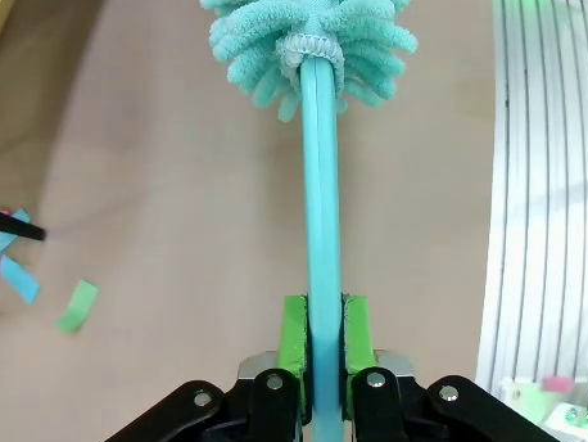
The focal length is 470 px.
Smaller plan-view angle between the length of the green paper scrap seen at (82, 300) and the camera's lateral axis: 62 deg
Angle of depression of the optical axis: 79 deg
